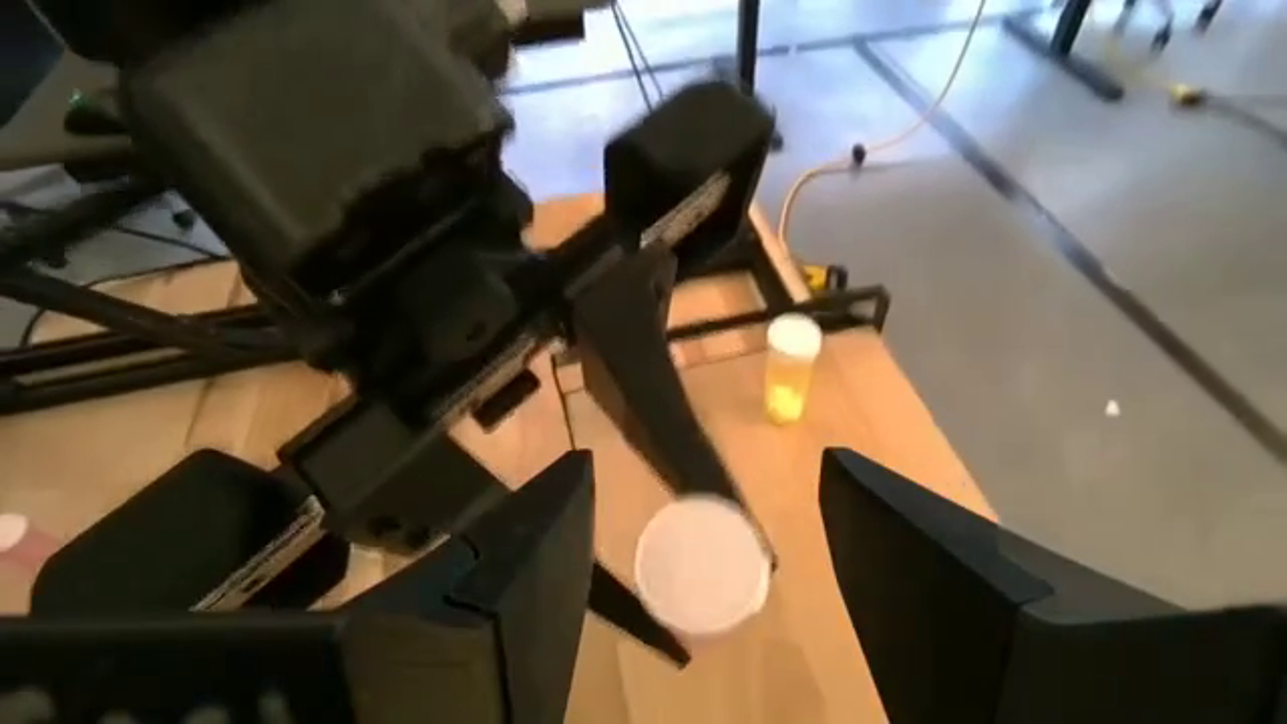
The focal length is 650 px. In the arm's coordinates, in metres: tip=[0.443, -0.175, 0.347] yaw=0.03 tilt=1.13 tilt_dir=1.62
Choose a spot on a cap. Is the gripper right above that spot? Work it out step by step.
Cap: at (702, 558)
Where the gripper would land: (715, 554)
Error right in the picture ≈ -0.003 m
Error up in the picture ≈ 0.000 m
Picture right, in the arm's axes = (cos(yaw), sin(yaw)) = (cos(0.03), sin(0.03)) = (1.000, 0.030)
Picture up, in the arm's axes = (-sin(yaw), cos(yaw)) = (-0.030, 1.000)
Move = error right * picture right + error up * picture up = -0.003 * (1.000, 0.030) + 0.000 * (-0.030, 1.000) = (-0.003, 0.000) m
Goal = tip + move = (0.443, -0.175) + (-0.003, 0.000) = (0.440, -0.175) m
Length of the move = sqrt((-0.003)^2 + 0.000^2) = 0.003 m
Lined up (within 0.02 m)? 0.003 < 0.02, so yes
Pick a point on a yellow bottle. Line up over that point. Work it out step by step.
Yellow bottle: at (789, 367)
Where the gripper would land: (715, 554)
Error right in the picture ≈ 0.051 m
Error up in the picture ≈ 0.169 m
Picture right, in the arm's axes = (cos(yaw), sin(yaw)) = (cos(0.03), sin(0.03)) = (1.000, 0.030)
Picture up, in the arm's axes = (-sin(yaw), cos(yaw)) = (-0.030, 1.000)
Move = error right * picture right + error up * picture up = 0.051 * (1.000, 0.030) + 0.169 * (-0.030, 1.000) = (0.046, 0.171) m
Goal = tip + move = (0.443, -0.175) + (0.046, 0.171) = (0.489, -0.004) m
Length of the move = sqrt(0.046^2 + 0.171^2) = 0.177 m
Lined up before moving (within 0.02 m)? 0.177 >= 0.02, so no
